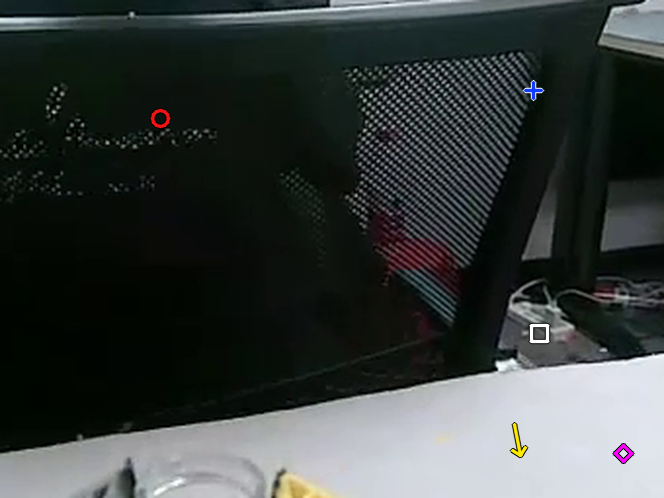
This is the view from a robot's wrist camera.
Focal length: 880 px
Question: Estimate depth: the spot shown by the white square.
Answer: Approximately 212.2cm.

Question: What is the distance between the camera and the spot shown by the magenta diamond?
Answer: Approximately 40.6cm.

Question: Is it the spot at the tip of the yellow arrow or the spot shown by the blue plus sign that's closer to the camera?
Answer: The spot at the tip of the yellow arrow.

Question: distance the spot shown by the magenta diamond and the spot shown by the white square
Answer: Approximately 175.5cm.

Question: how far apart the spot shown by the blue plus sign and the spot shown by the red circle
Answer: Approximately 24.9cm.

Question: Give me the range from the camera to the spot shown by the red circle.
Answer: Approximately 53.7cm.

